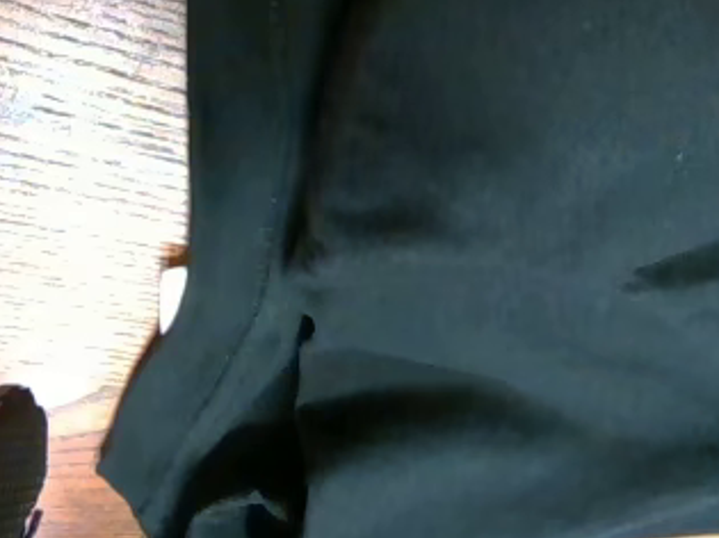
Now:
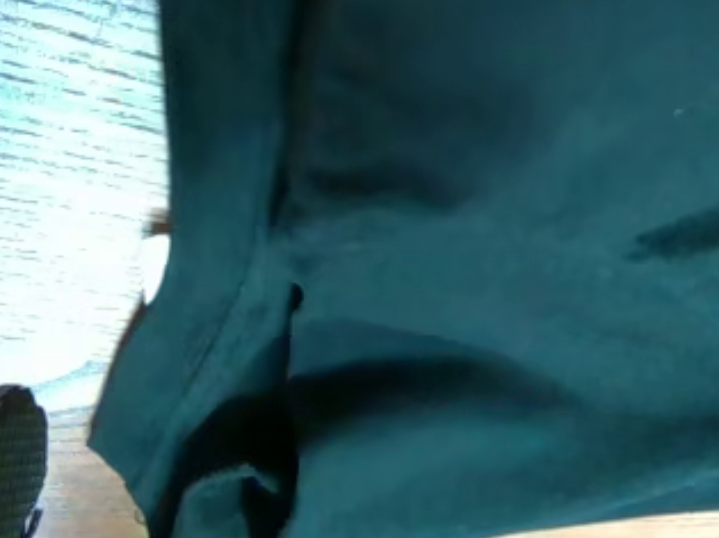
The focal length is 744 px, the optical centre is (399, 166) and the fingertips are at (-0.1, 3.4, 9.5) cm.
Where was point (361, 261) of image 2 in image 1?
[372, 294]
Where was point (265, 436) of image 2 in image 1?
[274, 464]
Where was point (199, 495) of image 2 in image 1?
[206, 522]
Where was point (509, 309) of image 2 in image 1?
[512, 339]
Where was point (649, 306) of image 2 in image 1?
[646, 336]
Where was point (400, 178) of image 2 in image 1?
[414, 218]
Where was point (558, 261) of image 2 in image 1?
[559, 293]
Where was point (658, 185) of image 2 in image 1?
[657, 223]
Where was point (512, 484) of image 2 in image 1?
[514, 511]
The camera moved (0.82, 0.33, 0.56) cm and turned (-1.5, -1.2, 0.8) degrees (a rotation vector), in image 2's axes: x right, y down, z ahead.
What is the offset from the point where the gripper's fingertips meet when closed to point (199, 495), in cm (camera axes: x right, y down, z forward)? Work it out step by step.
Same point in image 1: (206, 522)
Lens distortion: small
Without the rotation = (206, 522) rotated by (1.5, 1.2, -0.8) degrees = (230, 499)
Shift in x = 230 - 199 = 31 px
Pixels from centre = 230 - 399 = -169 px
Depth = (focal length · move right - pixels from centre · move ahead) / shift = (744 · 0.82 - (-169) · 0.56) / 31 = (610.08 - (-94.64)) / 31 = 704.72 / 31 = 22.7 cm
Right of the camera ≈ -6.2 cm
Down from the camera ≈ 10.2 cm
Offset = (right, down, depth) - fingertips = (-6.2, 10.2, 22.7) - (-0.1, 3.4, 9.5) = (-6.1, 6.8, 13.2) cm
Would closing now pinch that exact spot? no
